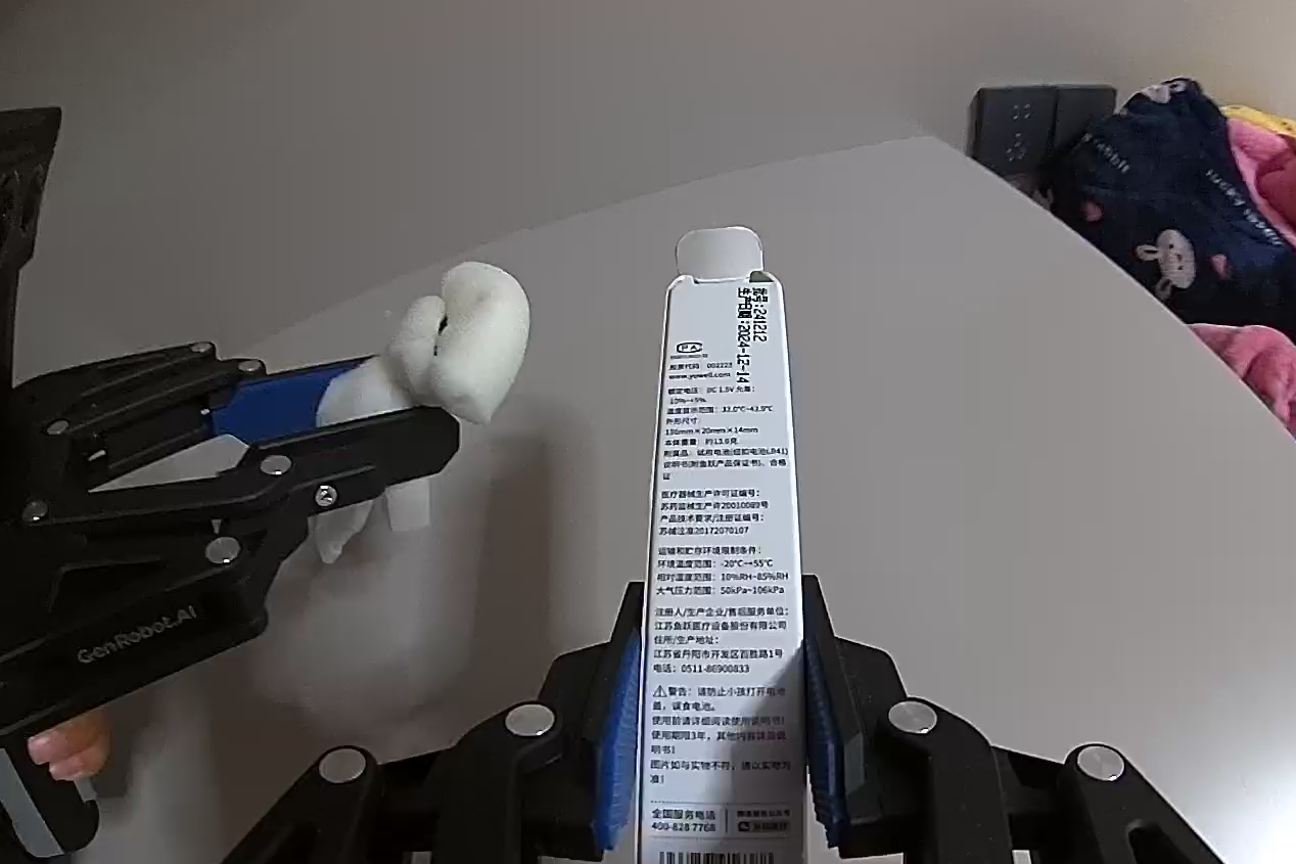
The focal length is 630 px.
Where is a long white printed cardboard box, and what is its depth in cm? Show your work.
Pixel: (727, 535)
Edges: (643, 597), (804, 610)
Span in pixels = √((804 - 643)² + (610 - 597)²) = 162 px
Real span ≈ 2.7 cm
Distance = focal length × real span / span in pixels = 630 × 2.7 / 162 = 10.5 cm
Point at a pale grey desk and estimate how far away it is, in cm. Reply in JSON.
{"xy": [976, 411], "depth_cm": 24.8}
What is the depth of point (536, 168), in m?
0.355
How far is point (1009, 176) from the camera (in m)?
0.466
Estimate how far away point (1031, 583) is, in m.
0.196
